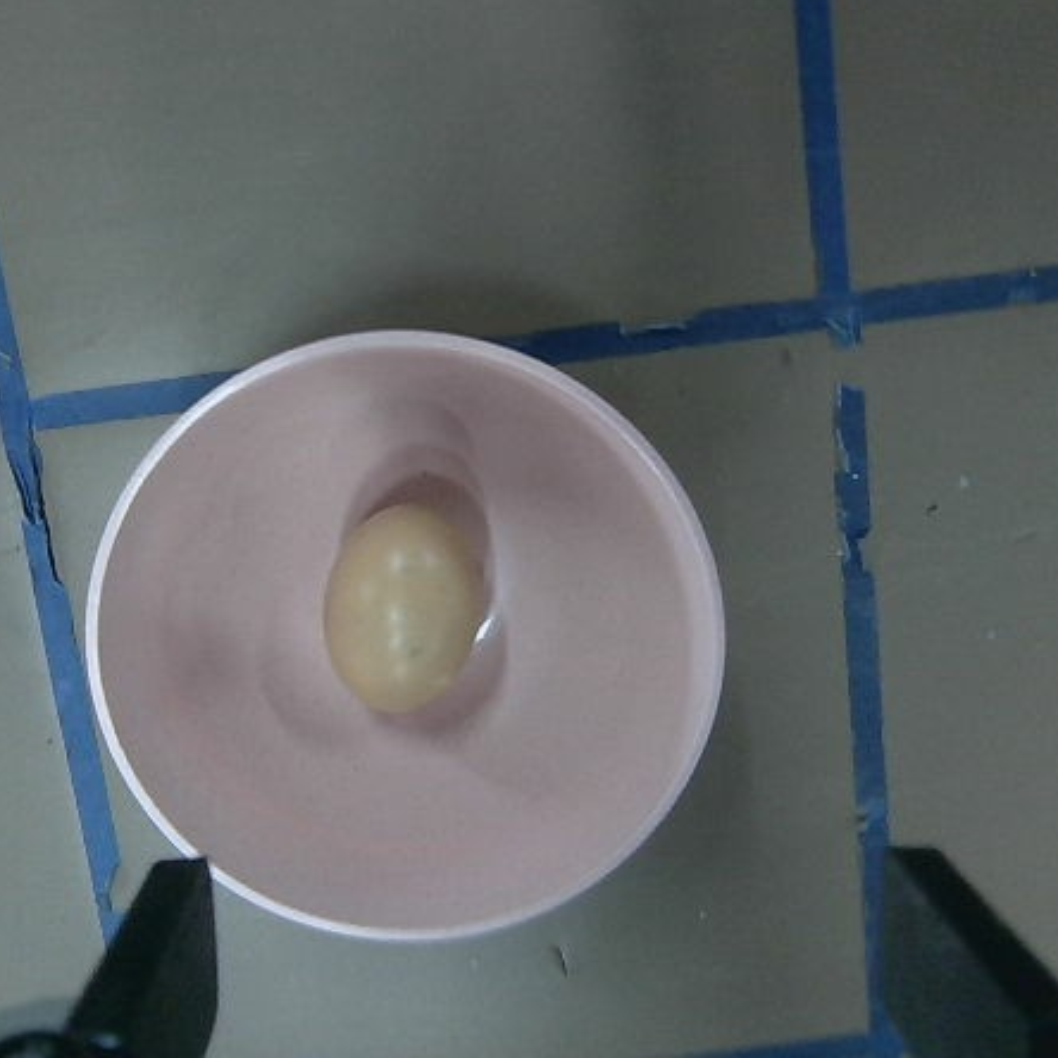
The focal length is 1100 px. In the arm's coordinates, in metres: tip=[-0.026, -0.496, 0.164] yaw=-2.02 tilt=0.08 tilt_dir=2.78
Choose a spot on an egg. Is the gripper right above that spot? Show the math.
Egg: pixel (406, 599)
Going straight down, the gripper lands at: (491, 586)
Offset right in the image ≈ -0.023 m
Offset up in the image ≈ 0.004 m
Image right, in the arm's axes = (cos(yaw), sin(yaw)) = (cos(-2.02), sin(-2.02)) = (-0.434, -0.901)
Image up, in the arm's axes = (-sin(yaw), cos(yaw)) = (0.901, -0.434)
Move = offset right · image right + offset up · image up = -0.023 · (-0.434, -0.901) + 0.004 · (0.901, -0.434) = (0.014, 0.019) m
Goal = tip + move = (-0.026, -0.496) + (0.014, 0.019) = (-0.012, -0.477) m
Distance to move = √(0.014² + 0.019²) = 0.024 m
Lined up (within 0.02 m)? 0.024 ≥ 0.02, so no
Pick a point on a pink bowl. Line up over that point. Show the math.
Pink bowl: pixel (453, 818)
Going straight down, the gripper lands at: (491, 586)
Offset right in the image ≈ -0.012 m
Offset up in the image ≈ -0.059 m
Image right, in the arm's axes = (cos(yaw), sin(yaw)) = (cos(-2.02), sin(-2.02)) = (-0.434, -0.901)
Image up, in the arm's axes = (-sin(yaw), cos(yaw)) = (0.901, -0.434)
Move = offset right · image right + offset up · image up = -0.012 · (-0.434, -0.901) + (-0.059) · (0.901, -0.434) = (-0.048, 0.036) m
Goal = tip + move = (-0.026, -0.496) + (-0.048, 0.036) = (-0.074, -0.460) m
Distance to move = √((-0.048)² + 0.036²) = 0.060 m
Lined up before moving (within 0.02 m)? 0.060 ≥ 0.02, so no
